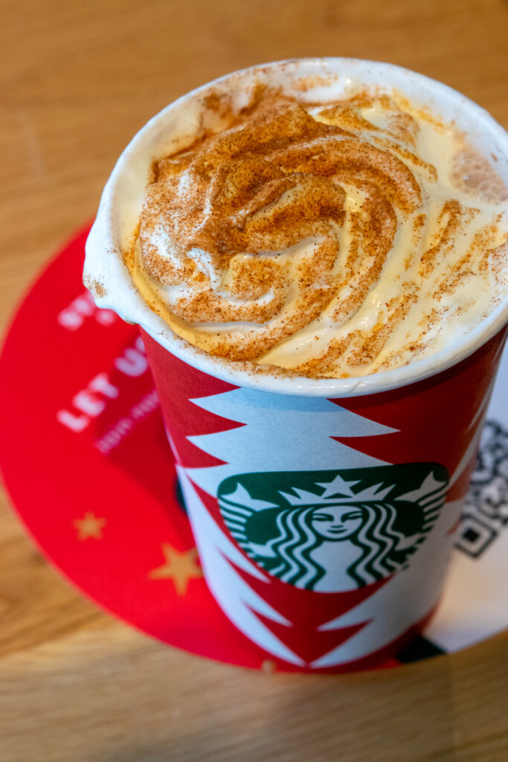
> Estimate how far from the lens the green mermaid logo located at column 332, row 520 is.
About 27.7 centimetres from the camera.
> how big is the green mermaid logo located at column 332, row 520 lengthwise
I'd guess 5.0 centimetres.
